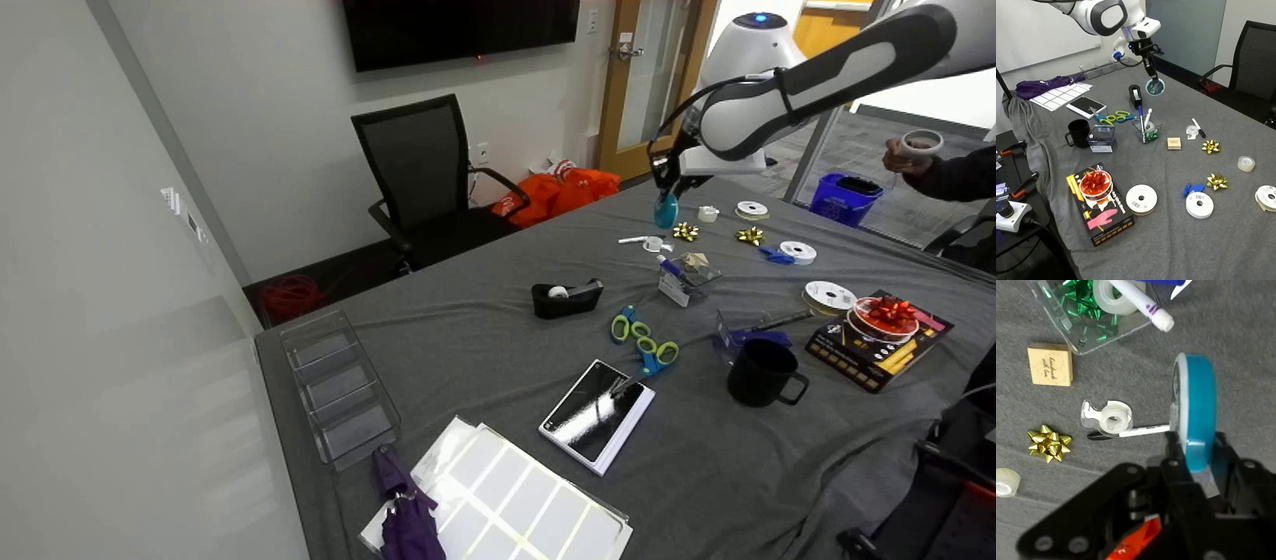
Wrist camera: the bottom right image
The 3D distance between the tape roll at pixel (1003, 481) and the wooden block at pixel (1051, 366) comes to 26.8 centimeters.
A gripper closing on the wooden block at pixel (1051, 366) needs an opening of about 5.4 centimeters.
